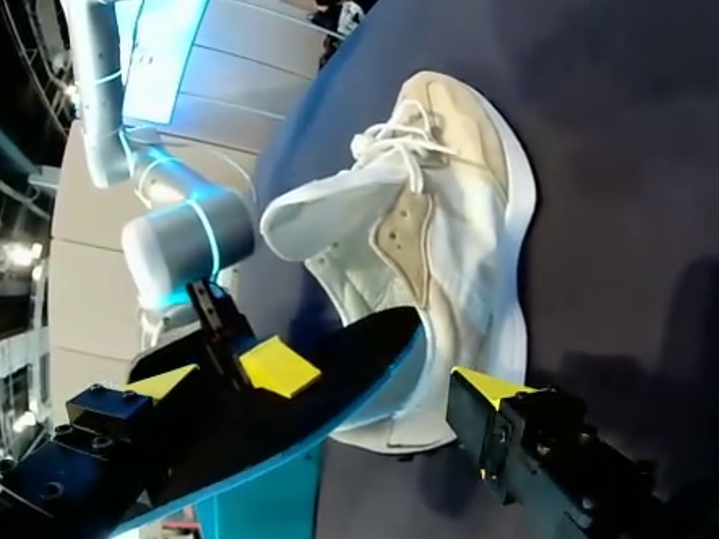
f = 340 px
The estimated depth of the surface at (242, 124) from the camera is 2.124 metres.
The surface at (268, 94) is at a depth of 2.273 metres.
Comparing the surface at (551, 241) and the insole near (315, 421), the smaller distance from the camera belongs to the insole near (315, 421).
